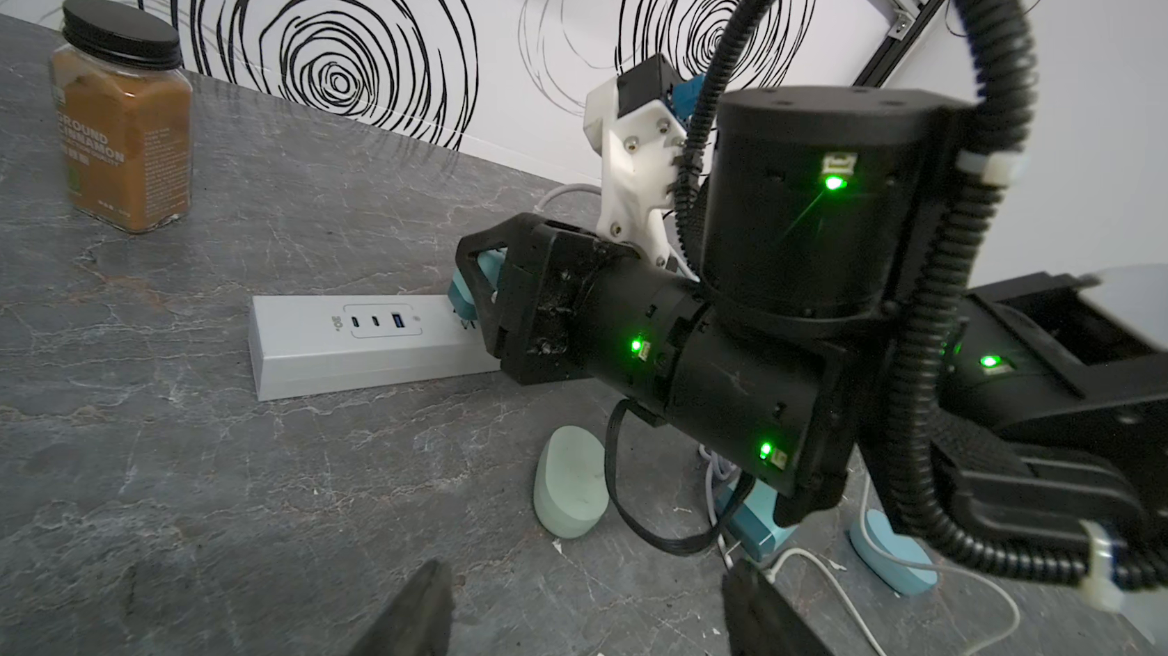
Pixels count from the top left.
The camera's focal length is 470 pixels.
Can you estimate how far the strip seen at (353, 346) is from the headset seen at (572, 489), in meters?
about 0.138 m
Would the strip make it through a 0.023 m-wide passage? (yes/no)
no
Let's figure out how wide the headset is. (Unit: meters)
about 0.040 m
